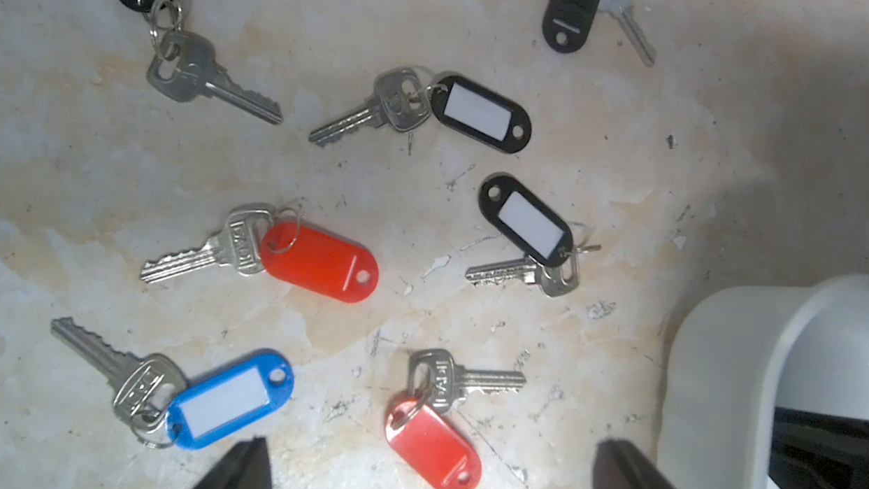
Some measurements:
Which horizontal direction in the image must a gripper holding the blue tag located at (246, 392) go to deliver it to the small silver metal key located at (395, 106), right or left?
right
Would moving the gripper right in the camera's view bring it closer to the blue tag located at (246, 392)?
no
